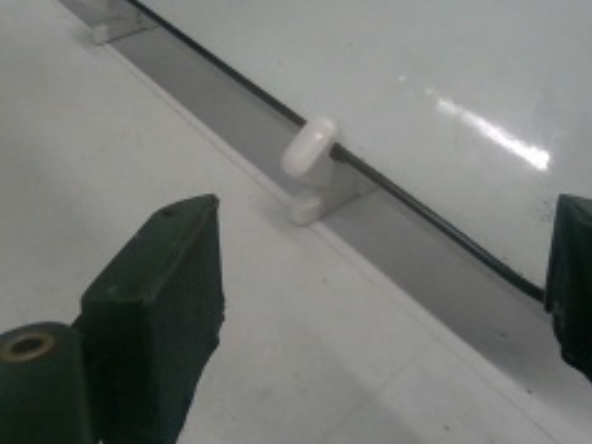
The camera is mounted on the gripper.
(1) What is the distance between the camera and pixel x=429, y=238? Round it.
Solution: 19 centimeters
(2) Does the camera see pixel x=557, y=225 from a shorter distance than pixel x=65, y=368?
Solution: No
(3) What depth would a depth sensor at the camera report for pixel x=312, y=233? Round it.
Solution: 20 centimeters
